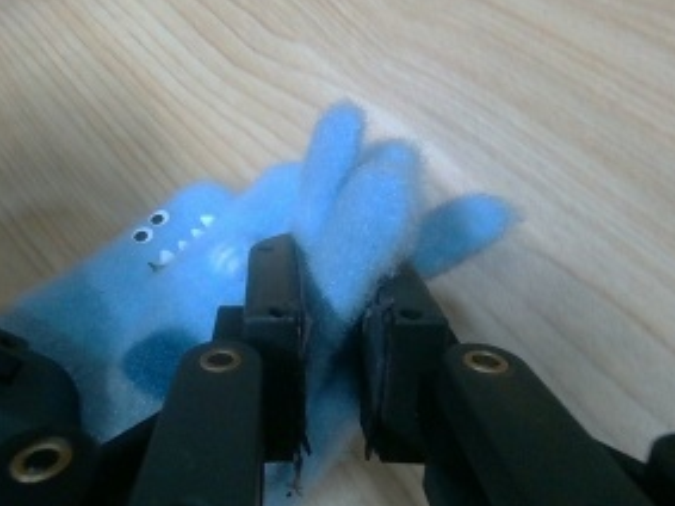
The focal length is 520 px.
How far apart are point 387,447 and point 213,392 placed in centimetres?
3.1

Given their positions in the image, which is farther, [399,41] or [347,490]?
[399,41]

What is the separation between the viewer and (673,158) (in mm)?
152

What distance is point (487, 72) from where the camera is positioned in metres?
0.171

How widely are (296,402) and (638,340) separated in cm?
9.8

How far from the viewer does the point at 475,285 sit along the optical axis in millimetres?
143

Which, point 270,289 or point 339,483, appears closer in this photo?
point 270,289

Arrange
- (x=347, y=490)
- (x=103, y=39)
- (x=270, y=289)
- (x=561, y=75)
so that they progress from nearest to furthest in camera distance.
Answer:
(x=270, y=289), (x=347, y=490), (x=561, y=75), (x=103, y=39)

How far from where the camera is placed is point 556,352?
0.137m

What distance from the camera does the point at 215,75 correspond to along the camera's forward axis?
0.186m

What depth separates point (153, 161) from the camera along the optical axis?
0.175m

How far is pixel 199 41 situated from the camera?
0.194 m

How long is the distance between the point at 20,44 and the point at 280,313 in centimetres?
21.0

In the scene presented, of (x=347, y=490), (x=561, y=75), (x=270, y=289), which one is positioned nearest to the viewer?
(x=270, y=289)

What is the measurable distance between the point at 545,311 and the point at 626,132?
0.059m

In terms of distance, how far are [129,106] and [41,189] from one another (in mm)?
45

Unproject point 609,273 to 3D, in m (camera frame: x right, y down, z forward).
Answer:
(0.069, 0.005, 0.143)

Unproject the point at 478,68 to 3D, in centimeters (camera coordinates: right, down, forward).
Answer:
(4.4, -5.9, 17.2)

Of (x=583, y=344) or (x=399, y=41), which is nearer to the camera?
(x=583, y=344)

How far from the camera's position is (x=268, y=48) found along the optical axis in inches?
7.38

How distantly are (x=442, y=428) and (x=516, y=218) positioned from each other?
0.308 feet

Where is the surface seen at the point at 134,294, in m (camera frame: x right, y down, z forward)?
(-0.042, 0.009, 0.104)

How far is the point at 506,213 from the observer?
0.495ft
